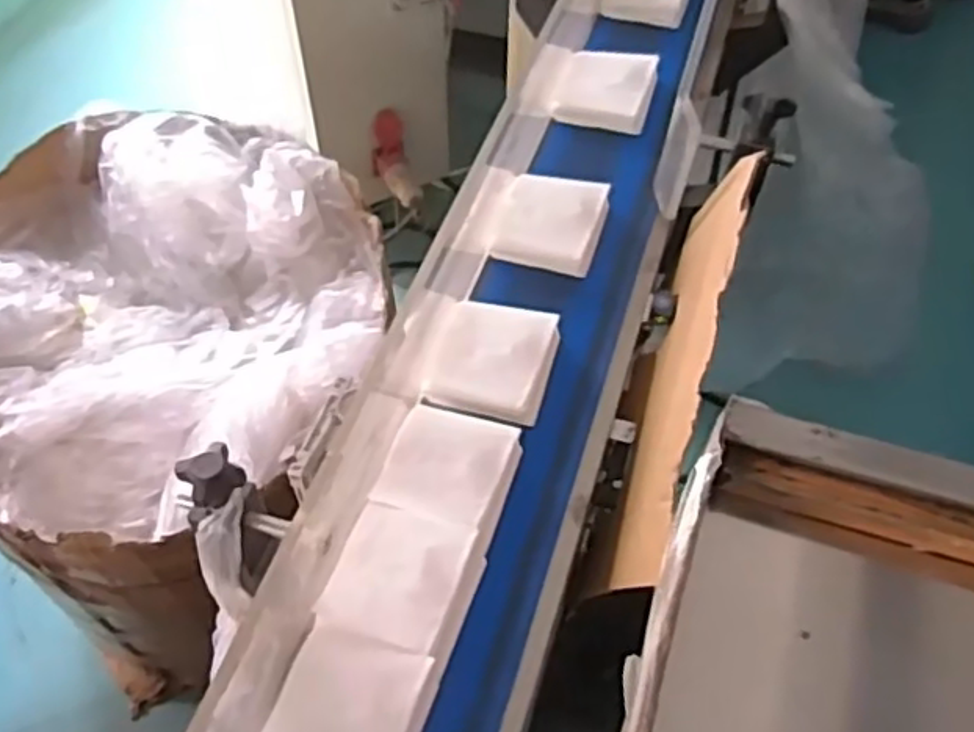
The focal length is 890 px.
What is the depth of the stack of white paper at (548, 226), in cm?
83.5
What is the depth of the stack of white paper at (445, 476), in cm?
68.5
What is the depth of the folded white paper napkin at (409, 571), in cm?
63.2
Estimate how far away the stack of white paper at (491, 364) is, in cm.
74.6
